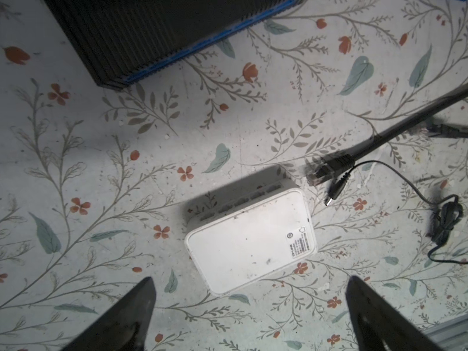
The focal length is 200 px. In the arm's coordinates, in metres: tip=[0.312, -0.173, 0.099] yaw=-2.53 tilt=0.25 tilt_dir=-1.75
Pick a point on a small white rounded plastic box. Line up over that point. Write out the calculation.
Small white rounded plastic box: pixel (250, 234)
Spot straight below the gripper: (233, 219)
Gap right in the picture ≈ 0.014 m
Gap up in the picture ≈ -0.015 m
Picture right, in the arm's axes = (cos(yaw), sin(yaw)) = (cos(-2.53), sin(-2.53)) = (-0.819, -0.574)
Picture up, in the arm's axes = (-sin(yaw), cos(yaw)) = (0.574, -0.819)
Move = gap right · picture right + gap up · picture up = 0.014 · (-0.819, -0.574) + (-0.015) · (0.574, -0.819) = (-0.020, 0.004) m
Target = tip + move = (0.312, -0.173) + (-0.020, 0.004) = (0.292, -0.169) m
Length of the move = √((-0.020)² + 0.004²) = 0.02040 m
Lined up already (within 0.02 m)? 0.02040 ≥ 0.02, so no
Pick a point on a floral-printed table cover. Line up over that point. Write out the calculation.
Floral-printed table cover: pixel (91, 158)
Spot straight below the gripper: (233, 219)
Gap right in the picture ≈ -0.101 m
Gap up in the picture ≈ 0.046 m
Picture right, in the arm's axes = (cos(yaw), sin(yaw)) = (cos(-2.53), sin(-2.53)) = (-0.819, -0.574)
Picture up, in the arm's axes = (-sin(yaw), cos(yaw)) = (0.574, -0.819)
Move = gap right · picture right + gap up · picture up = -0.101 · (-0.819, -0.574) + 0.046 · (0.574, -0.819) = (0.109, 0.020) m
Target = tip + move = (0.312, -0.173) + (0.109, 0.020) = (0.421, -0.153) m
Length of the move = √(0.109² + 0.020²) = 0.111 m
Lined up already (within 0.02 m)? 0.111 ≥ 0.02, so no
